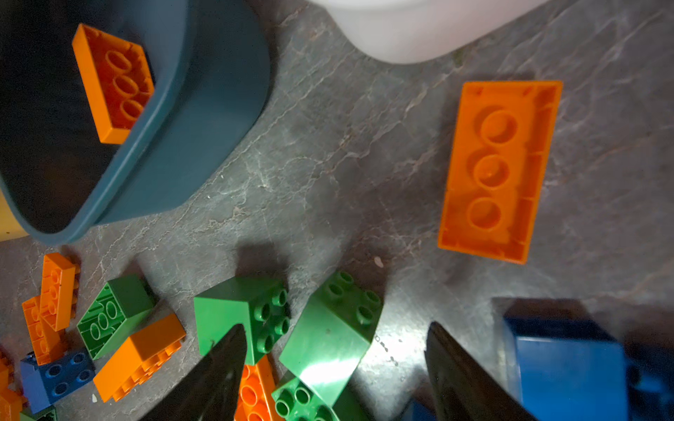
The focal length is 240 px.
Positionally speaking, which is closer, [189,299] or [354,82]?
[354,82]

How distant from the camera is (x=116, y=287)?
6.99 inches

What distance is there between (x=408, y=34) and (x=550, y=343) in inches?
4.62

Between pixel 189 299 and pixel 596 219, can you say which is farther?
pixel 189 299

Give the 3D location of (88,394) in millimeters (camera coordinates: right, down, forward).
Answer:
(-252, 184, 244)

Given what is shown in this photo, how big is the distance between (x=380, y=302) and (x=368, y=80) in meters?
0.105

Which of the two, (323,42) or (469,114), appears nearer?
(469,114)

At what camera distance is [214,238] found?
16.6 centimetres

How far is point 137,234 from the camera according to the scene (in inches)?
7.70

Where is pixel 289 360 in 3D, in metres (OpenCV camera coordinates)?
(-0.021, 0.070, 0.113)

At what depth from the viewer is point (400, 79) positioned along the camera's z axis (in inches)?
4.54

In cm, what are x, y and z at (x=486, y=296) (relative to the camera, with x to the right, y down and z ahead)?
(7.1, 4.0, 10.9)

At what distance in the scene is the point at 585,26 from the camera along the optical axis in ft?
0.298

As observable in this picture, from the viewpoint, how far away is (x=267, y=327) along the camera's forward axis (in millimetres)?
131

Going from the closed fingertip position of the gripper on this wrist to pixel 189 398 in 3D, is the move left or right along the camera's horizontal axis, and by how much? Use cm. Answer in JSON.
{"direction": "left", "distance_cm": 3.6}

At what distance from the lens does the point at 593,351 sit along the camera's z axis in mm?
85

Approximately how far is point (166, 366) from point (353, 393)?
162 mm

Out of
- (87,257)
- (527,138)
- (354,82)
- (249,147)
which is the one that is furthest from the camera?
(87,257)

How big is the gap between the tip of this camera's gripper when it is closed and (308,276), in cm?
5.0

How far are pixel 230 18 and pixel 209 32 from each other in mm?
16

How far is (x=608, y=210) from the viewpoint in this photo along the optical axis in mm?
92

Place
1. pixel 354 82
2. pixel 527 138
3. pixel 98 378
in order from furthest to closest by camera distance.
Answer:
pixel 98 378
pixel 354 82
pixel 527 138

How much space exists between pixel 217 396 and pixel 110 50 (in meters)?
0.196

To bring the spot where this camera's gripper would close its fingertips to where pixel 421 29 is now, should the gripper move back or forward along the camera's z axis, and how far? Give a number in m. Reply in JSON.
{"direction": "back", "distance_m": 0.018}

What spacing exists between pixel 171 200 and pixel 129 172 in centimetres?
5.5

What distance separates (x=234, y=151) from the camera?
154 millimetres

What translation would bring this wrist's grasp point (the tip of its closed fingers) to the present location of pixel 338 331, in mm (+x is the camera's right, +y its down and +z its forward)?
(4, 1, 8)
